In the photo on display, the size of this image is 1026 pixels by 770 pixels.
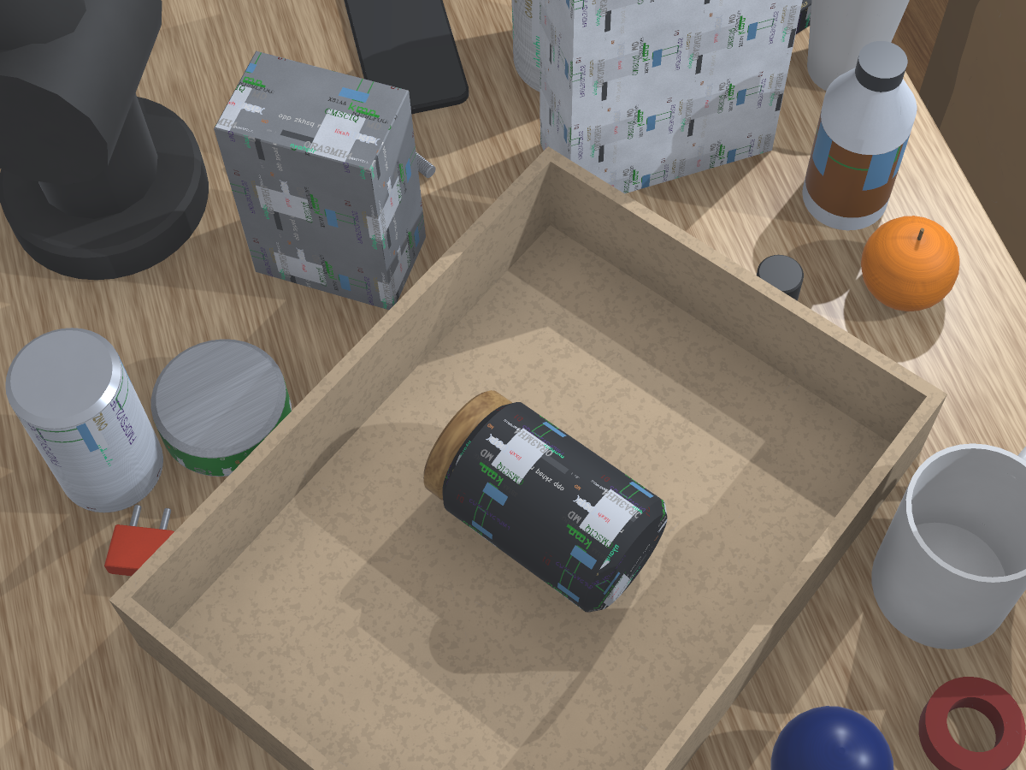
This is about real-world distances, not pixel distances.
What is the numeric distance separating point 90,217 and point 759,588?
0.503m

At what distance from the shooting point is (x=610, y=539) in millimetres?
889

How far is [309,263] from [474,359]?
0.126 metres

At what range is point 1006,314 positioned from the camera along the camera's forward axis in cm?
105.0

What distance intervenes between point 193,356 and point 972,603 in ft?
1.627

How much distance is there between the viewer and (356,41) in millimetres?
1165

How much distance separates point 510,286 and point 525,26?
0.184m

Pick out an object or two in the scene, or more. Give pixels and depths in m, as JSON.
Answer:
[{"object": "can", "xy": [218, 404], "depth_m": 0.988}, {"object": "jar", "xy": [545, 500], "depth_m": 0.902}]

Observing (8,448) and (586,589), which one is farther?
(8,448)

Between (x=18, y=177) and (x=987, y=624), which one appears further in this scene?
(x=18, y=177)

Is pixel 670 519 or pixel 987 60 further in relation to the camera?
pixel 987 60

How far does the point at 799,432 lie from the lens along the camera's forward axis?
100.7 centimetres

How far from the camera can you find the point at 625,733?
914 mm

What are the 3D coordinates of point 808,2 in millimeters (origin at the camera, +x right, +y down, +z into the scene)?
(215, -279, 1152)

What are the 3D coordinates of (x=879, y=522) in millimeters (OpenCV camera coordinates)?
(227, 85, 979)

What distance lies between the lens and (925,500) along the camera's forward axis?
939 millimetres

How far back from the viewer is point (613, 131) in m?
1.036

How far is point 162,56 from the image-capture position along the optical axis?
1172mm
